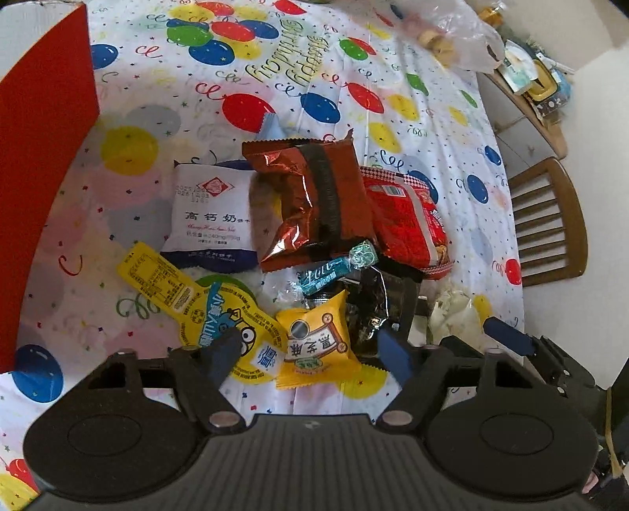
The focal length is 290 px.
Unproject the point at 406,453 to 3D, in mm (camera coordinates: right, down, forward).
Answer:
(19, 39, 49)

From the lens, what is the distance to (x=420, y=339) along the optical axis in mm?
213

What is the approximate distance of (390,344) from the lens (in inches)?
4.60

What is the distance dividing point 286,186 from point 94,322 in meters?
0.142

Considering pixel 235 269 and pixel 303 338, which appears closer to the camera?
pixel 303 338

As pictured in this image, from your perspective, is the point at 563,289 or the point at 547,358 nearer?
the point at 547,358

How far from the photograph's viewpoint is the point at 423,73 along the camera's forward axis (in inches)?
14.43

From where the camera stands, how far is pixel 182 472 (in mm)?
42

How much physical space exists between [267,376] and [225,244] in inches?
3.21

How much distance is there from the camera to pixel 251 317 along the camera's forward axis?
6.61 inches

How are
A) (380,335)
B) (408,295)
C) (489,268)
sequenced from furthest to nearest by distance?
(489,268) → (408,295) → (380,335)

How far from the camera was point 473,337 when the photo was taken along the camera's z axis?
199mm

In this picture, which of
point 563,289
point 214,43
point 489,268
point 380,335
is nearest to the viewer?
point 380,335

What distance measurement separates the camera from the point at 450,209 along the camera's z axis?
29.0 centimetres

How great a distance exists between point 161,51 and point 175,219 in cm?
17.8

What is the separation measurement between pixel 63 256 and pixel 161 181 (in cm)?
8.2

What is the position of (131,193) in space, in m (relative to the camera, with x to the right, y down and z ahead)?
(-0.116, -0.044, 0.161)

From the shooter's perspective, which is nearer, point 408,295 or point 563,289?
point 408,295

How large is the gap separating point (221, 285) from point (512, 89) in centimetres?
87.2

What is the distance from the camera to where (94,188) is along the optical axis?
149 mm

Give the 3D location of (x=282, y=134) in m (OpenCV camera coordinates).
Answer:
(-0.021, -0.091, 0.196)

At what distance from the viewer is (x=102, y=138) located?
6.16 inches

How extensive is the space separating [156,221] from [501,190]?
0.441 m
